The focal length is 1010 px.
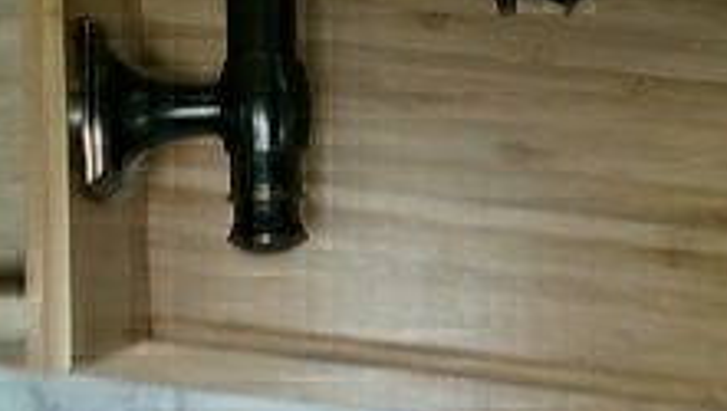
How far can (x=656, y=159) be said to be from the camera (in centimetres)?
35.8

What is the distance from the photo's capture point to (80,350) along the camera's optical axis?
0.917ft

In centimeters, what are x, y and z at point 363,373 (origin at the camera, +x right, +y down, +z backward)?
(0.0, 5.9, -36.0)

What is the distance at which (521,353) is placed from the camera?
0.357 metres

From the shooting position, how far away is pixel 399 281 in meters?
0.360

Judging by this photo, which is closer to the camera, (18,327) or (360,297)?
(18,327)

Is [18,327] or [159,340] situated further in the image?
[159,340]

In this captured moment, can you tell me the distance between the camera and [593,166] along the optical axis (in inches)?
14.13

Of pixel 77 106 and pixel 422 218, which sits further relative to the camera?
pixel 422 218

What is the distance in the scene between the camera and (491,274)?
14.12 inches

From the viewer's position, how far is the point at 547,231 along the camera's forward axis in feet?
1.176

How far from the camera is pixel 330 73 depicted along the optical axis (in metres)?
0.364

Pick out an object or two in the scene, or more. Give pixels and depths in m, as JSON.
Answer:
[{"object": "handle", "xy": [258, 50], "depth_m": 0.302}]

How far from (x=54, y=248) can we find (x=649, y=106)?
20.9 cm

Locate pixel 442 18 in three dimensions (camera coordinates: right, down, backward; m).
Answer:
(0.028, -0.067, -0.363)

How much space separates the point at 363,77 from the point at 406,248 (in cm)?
6.3

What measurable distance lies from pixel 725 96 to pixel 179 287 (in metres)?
0.204

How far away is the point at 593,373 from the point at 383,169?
0.333ft
